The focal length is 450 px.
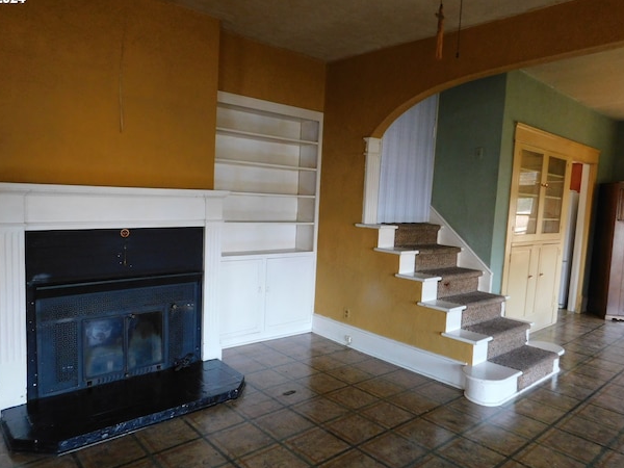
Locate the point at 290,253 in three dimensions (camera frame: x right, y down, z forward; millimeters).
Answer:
(-216, 195, 4556)

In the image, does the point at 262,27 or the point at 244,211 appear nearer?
the point at 262,27

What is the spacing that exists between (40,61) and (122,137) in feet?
2.07

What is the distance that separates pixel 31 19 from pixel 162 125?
97 centimetres

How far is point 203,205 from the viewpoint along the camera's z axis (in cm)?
348

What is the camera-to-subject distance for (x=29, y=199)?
2.72 meters

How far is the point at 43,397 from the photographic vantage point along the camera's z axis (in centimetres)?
285

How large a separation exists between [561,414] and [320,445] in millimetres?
1784

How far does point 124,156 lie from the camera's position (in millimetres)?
3128

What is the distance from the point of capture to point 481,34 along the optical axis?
10.8 ft

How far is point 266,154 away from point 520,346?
9.73ft

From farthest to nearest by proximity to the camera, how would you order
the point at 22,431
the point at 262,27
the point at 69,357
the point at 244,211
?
1. the point at 244,211
2. the point at 262,27
3. the point at 69,357
4. the point at 22,431

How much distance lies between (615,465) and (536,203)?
9.55 ft

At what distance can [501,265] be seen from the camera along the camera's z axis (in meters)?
4.46

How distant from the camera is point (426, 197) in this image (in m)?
4.82

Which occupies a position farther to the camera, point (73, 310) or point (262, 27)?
point (262, 27)

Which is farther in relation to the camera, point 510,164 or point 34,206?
point 510,164

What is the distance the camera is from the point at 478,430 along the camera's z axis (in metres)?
2.90

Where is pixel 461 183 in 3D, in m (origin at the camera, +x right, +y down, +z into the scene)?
(1.50, -0.51, 4.54)

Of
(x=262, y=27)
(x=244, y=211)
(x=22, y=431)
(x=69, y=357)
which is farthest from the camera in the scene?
(x=244, y=211)

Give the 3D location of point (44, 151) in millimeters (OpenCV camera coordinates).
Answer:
(-1673, -517, 2817)

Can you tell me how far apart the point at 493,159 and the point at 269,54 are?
231cm

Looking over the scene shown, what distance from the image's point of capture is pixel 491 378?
10.7ft
